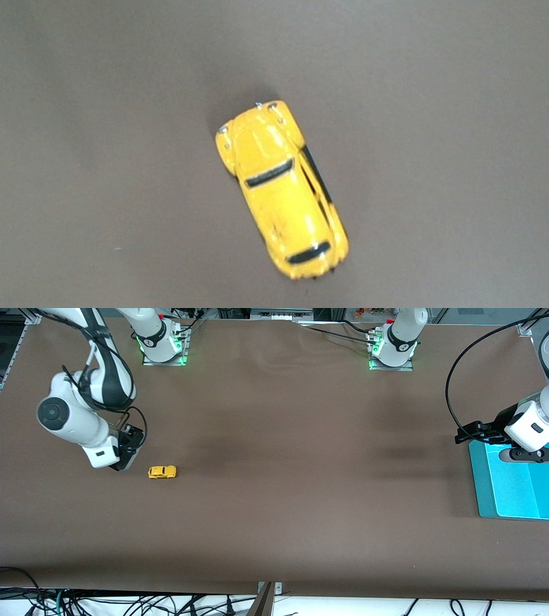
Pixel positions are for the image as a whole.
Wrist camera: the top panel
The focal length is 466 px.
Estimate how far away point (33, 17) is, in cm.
28.5
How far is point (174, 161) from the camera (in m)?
0.292
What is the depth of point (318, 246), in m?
0.256
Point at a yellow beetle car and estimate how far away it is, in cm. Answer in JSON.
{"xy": [282, 189], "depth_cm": 25.2}
